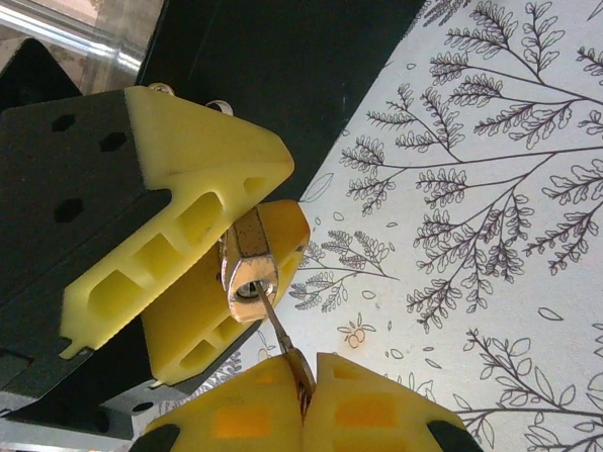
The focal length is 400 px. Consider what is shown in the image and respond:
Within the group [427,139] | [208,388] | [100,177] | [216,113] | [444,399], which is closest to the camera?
[100,177]

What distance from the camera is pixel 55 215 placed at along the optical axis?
0.07 metres

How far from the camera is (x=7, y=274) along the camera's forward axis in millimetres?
66

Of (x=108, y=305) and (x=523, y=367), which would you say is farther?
(x=523, y=367)

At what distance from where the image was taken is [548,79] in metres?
0.11

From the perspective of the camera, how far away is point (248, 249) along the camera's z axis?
91 millimetres

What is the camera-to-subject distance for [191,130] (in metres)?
0.09

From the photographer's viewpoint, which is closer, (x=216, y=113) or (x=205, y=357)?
(x=216, y=113)

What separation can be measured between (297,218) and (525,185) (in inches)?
2.55

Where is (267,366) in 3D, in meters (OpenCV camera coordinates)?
(-0.007, 0.030, 0.084)

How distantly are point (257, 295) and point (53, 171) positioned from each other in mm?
54

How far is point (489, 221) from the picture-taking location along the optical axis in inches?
4.54

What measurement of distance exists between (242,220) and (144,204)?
2.7 centimetres

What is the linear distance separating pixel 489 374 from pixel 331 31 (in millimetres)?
121

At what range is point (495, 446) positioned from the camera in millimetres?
104

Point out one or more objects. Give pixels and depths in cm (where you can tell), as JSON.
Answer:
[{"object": "thin silver key", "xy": [281, 336]}, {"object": "small brass padlock", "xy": [246, 275], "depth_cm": 9.3}]

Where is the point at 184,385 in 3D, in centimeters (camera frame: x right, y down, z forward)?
(-3.5, 4.8, 11.7)

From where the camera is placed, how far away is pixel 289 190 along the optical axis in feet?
0.60
